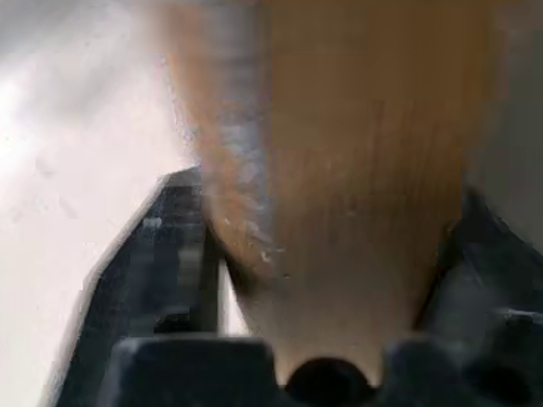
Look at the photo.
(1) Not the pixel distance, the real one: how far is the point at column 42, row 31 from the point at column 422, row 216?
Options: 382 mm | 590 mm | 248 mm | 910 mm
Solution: 248 mm
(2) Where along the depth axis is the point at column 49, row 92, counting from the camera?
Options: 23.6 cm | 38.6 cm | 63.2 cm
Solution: 23.6 cm
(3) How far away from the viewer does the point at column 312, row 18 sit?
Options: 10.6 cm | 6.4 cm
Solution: 6.4 cm
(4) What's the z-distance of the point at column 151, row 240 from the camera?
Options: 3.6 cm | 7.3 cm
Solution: 7.3 cm
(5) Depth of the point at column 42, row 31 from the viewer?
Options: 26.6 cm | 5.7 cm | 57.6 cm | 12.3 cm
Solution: 26.6 cm
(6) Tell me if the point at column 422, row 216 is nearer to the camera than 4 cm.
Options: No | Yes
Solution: No
